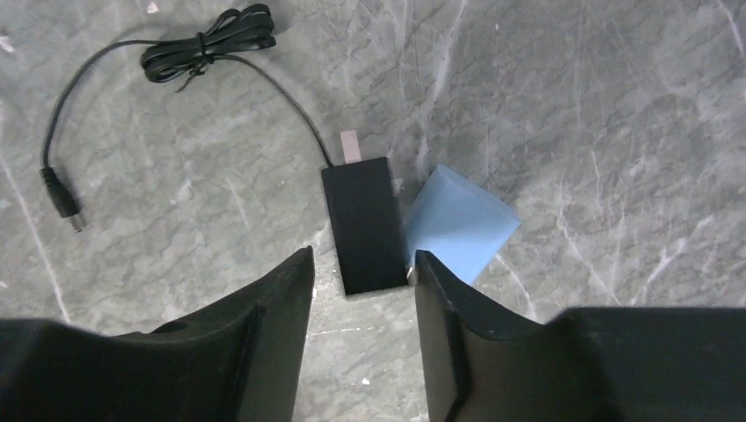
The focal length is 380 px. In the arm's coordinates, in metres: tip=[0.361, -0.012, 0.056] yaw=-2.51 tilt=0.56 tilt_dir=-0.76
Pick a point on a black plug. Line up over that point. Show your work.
Black plug: pixel (66, 204)
Going straight down, the gripper lands at: (365, 257)
Error right in the picture ~ -0.165 m
Error up in the picture ~ 0.004 m
Picture right, in the arm's axes = (cos(yaw), sin(yaw)) = (cos(-2.51), sin(-2.51)) = (-0.807, -0.590)
Picture up, in the arm's axes = (-sin(yaw), cos(yaw)) = (0.590, -0.807)
Move = error right * picture right + error up * picture up = -0.165 * (-0.807, -0.590) + 0.004 * (0.590, -0.807) = (0.136, 0.094) m
Target = tip + move = (0.361, -0.012) + (0.136, 0.094) = (0.497, 0.082) m
Distance to move = sqrt(0.136**2 + 0.094**2) = 0.165 m
Lined up already (within 0.02 m)? 0.165 >= 0.02, so no
